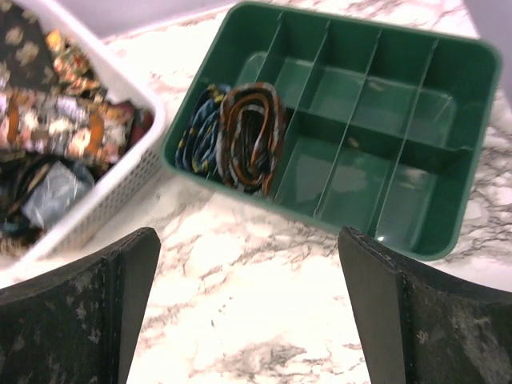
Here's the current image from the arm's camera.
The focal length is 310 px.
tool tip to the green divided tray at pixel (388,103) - 33.5 cm
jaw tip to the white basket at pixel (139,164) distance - 25.3 cm
